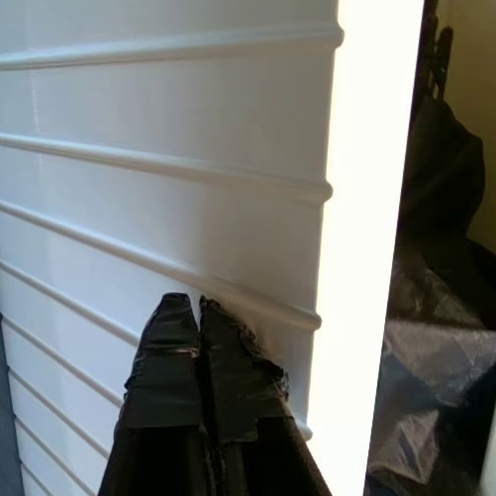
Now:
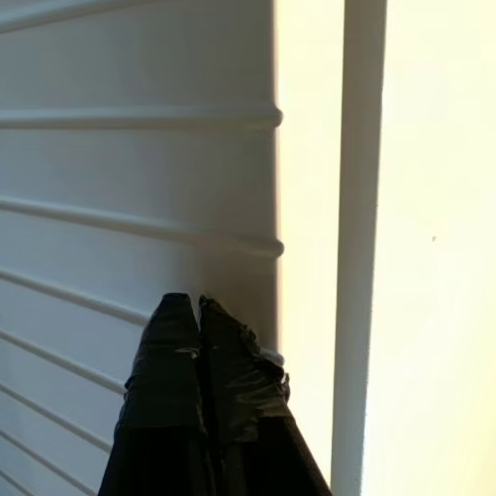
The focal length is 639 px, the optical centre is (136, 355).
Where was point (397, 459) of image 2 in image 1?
out of view
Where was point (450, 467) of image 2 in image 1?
out of view
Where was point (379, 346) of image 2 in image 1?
out of view
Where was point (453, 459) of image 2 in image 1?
out of view
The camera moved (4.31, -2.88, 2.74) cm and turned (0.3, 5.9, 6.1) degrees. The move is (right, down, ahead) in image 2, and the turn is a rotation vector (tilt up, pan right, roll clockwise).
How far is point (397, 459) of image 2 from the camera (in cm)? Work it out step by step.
In image 1: out of view, so can't triangulate
Depth by eye ≈ 16.5 cm
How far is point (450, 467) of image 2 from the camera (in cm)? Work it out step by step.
In image 1: out of view, so can't triangulate
Depth by eye ≈ 19.1 cm
